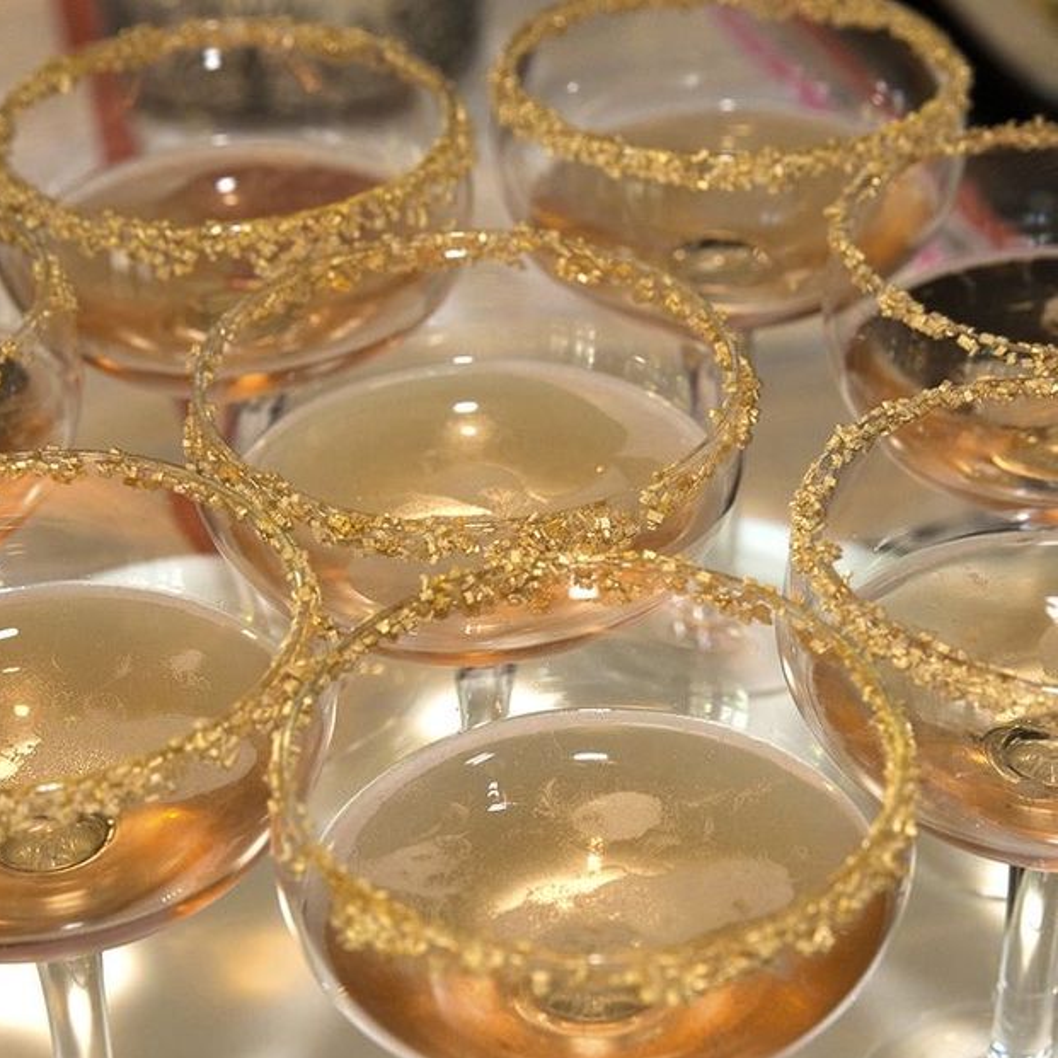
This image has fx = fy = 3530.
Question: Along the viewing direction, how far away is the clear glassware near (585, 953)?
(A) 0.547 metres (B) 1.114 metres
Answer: A

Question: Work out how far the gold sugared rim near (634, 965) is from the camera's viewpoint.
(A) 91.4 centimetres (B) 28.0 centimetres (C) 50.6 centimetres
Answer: C

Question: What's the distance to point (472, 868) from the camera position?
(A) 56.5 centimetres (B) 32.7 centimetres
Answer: A

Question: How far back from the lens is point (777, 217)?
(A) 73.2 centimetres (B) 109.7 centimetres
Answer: A

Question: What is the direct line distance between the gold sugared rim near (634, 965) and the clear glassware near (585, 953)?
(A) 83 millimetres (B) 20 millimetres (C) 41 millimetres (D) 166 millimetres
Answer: C

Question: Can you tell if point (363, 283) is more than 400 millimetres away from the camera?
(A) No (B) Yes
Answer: B

